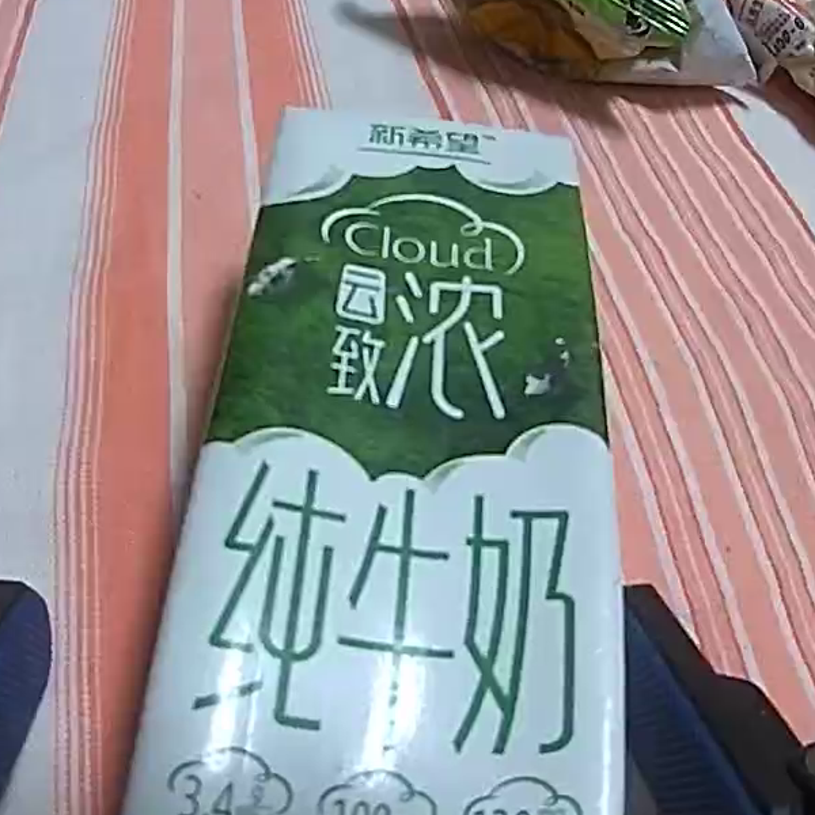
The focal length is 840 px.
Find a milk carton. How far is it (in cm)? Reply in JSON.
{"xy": [400, 538], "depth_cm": 8.7}
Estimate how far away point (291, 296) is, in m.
0.11
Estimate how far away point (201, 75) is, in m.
0.21
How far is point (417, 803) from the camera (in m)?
0.07
